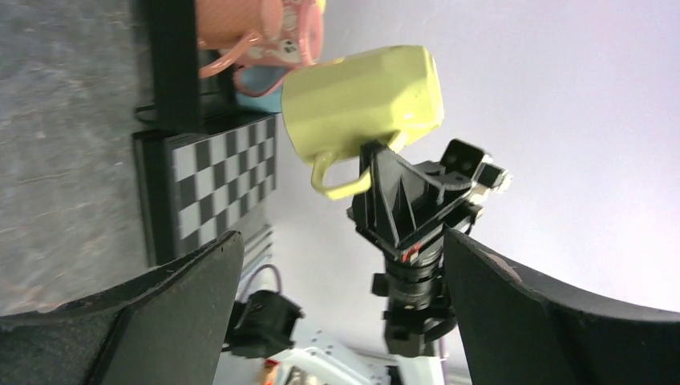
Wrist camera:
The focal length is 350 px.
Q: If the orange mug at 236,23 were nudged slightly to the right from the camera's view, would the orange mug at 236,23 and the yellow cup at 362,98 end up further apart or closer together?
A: Closer together.
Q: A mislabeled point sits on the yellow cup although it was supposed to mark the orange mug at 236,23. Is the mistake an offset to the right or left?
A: Right.
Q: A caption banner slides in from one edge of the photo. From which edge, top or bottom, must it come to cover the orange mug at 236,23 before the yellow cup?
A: Top.
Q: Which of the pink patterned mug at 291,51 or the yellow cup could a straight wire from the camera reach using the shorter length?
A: The yellow cup.
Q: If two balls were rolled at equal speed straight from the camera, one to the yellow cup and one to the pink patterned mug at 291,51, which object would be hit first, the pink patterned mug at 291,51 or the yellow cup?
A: The yellow cup.
